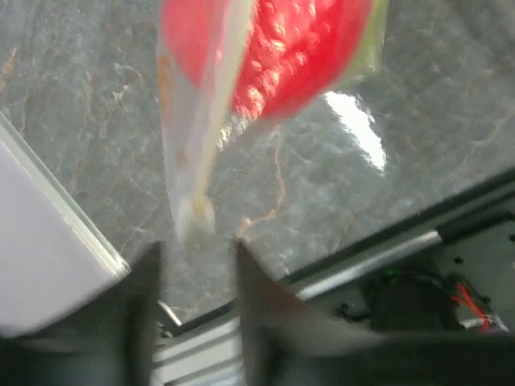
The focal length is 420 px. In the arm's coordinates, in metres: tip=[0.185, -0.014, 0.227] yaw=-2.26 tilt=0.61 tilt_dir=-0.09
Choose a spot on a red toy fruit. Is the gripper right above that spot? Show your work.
Red toy fruit: pixel (317, 43)
Spot straight below the gripper: (300, 122)
Offset right in the image ≈ 0.029 m
Offset up in the image ≈ 0.067 m
Image right, in the arm's axes = (cos(yaw), sin(yaw)) = (cos(-2.26), sin(-2.26)) = (-0.636, -0.772)
Image up, in the arm's axes = (-sin(yaw), cos(yaw)) = (0.772, -0.636)
Move = offset right × image right + offset up × image up = 0.029 × (-0.636, -0.772) + 0.067 × (0.772, -0.636) = (0.033, -0.065) m
Target = tip + move = (0.185, -0.014) + (0.033, -0.065) = (0.218, -0.079) m
Length of the move = √(0.033² + (-0.065)²) = 0.073 m
Lined up (within 0.02 m)? 0.073 ≥ 0.02, so no
